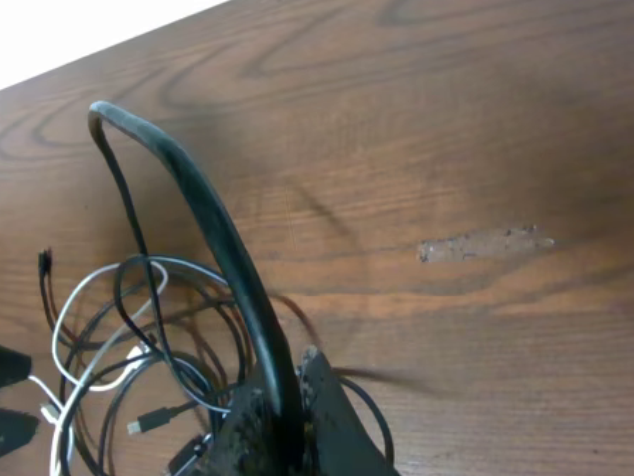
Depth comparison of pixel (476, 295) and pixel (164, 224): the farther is pixel (164, 224).
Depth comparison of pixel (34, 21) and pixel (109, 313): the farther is pixel (34, 21).
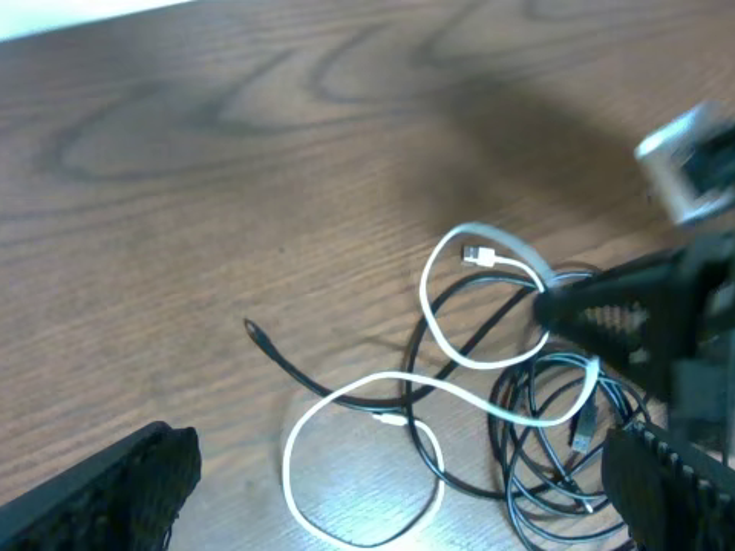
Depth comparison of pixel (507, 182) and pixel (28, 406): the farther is pixel (507, 182).
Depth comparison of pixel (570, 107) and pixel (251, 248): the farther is pixel (570, 107).
